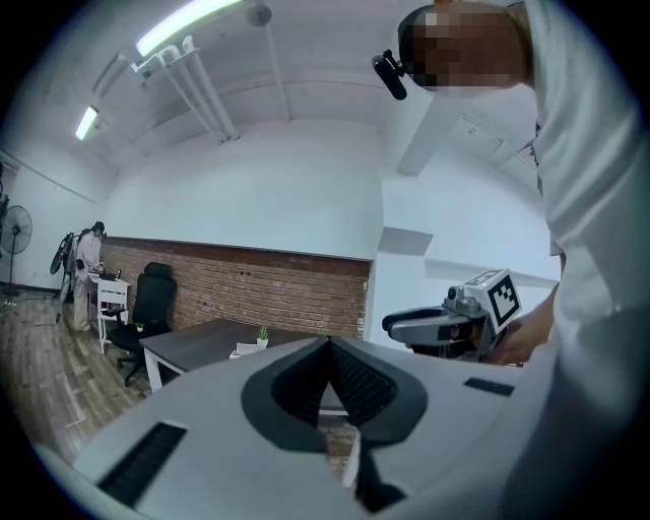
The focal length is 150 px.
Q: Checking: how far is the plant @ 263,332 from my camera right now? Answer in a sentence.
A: The depth is 0.87 m.
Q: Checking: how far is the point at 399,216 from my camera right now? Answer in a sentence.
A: The depth is 1.03 m.
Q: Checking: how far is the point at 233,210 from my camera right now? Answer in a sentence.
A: The depth is 1.30 m.
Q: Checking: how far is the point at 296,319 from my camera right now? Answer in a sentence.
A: The depth is 1.26 m.
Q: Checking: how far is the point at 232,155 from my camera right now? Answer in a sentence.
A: The depth is 1.44 m.
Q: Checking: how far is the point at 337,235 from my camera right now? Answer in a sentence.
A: The depth is 1.24 m.
